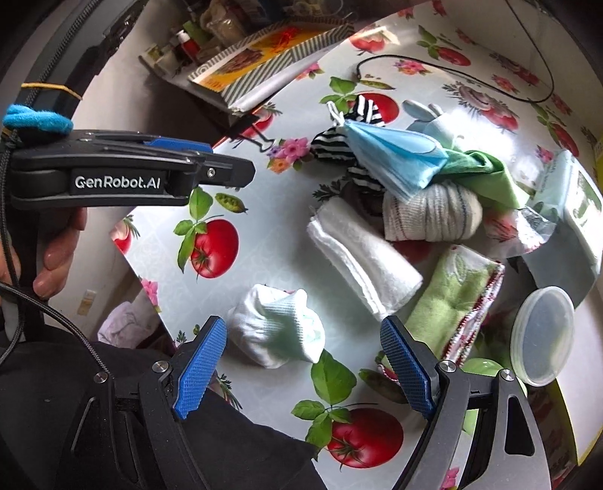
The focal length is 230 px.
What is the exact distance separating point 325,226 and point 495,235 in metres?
0.141

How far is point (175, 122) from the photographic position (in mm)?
830

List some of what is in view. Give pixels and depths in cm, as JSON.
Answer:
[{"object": "tablecloth", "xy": [271, 245], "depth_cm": 22.4}, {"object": "balled white sock", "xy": [279, 330], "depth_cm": 16.1}]

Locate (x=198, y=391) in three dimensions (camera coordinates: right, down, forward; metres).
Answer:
(-0.042, 0.056, 0.077)

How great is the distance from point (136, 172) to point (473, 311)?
0.198 meters

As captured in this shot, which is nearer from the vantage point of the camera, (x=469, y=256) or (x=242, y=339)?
(x=469, y=256)

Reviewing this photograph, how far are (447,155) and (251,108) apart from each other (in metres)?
0.325

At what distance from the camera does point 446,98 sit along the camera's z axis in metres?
0.210

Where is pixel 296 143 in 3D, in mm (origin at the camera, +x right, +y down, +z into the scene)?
(-6, -134, 251)

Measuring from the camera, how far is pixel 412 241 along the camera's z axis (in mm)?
184

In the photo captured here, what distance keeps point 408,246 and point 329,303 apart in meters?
0.084

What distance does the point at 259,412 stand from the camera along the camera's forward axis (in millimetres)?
182

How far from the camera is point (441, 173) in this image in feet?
0.478

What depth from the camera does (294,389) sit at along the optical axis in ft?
0.591

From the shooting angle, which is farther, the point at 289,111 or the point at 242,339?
the point at 289,111

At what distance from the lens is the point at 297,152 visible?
0.246 m

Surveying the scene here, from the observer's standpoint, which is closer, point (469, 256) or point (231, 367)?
point (469, 256)

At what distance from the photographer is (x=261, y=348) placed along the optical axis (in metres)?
0.171
